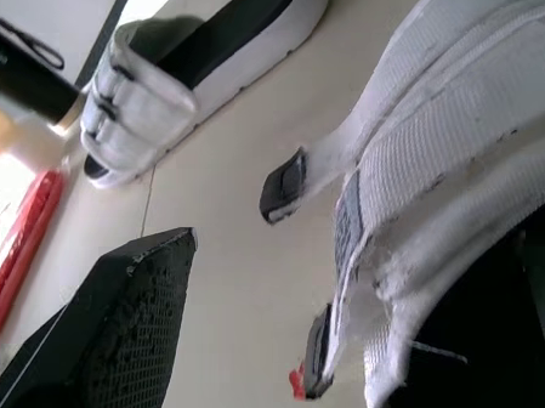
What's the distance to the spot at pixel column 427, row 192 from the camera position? Roughly 74 mm from the viewpoint.
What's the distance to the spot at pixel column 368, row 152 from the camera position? Roughly 89 mm from the viewpoint.
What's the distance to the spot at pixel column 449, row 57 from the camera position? Roughly 86 mm from the viewpoint.
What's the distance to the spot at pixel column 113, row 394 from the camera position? Roughly 65 mm from the viewpoint.
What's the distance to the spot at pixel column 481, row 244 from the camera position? Roughly 76 mm from the viewpoint.
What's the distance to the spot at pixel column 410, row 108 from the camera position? Roughly 85 mm from the viewpoint.
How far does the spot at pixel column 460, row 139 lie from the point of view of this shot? Looks like 72 mm.
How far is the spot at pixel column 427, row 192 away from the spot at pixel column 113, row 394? Roughly 54 mm in a straight line.
